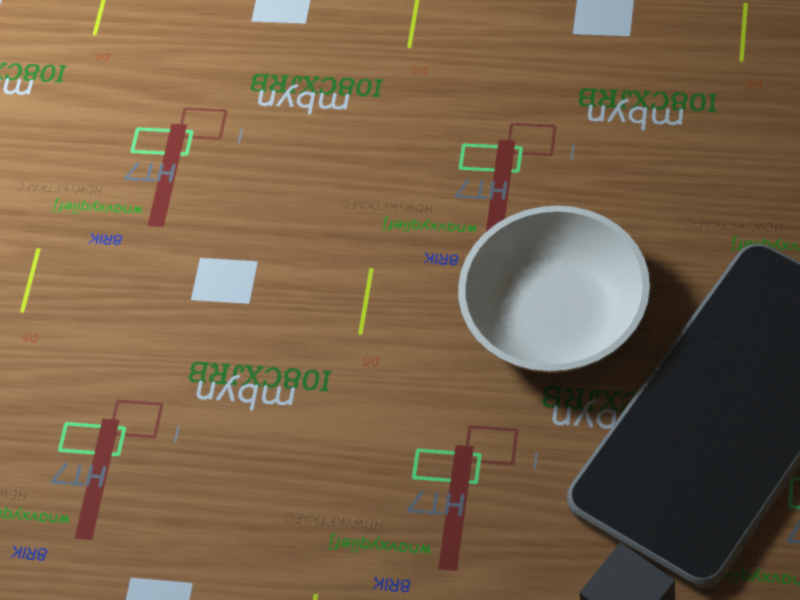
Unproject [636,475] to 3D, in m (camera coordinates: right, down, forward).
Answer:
(0.097, 0.072, 0.862)

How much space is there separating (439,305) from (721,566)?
17.5 cm

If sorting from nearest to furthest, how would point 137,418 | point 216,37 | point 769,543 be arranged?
1. point 769,543
2. point 137,418
3. point 216,37

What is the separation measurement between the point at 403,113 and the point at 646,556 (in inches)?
9.91

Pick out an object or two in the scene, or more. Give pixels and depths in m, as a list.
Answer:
- phone (706,429): 0.869 m

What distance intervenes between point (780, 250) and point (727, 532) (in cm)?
14.0

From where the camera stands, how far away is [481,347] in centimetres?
91.1

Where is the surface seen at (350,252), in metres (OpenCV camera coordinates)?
(-0.022, -0.021, 0.943)

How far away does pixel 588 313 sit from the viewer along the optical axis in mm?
908

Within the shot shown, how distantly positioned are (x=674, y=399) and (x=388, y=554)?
0.447 ft

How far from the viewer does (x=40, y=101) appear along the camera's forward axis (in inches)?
39.67

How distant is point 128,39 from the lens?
1.02 metres

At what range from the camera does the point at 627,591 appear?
81.8 cm

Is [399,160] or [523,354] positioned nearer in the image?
[523,354]

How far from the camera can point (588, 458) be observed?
34.57 inches

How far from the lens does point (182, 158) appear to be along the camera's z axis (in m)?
0.98

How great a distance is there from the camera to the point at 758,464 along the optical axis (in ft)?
2.82

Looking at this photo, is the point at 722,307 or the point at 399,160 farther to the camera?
the point at 399,160
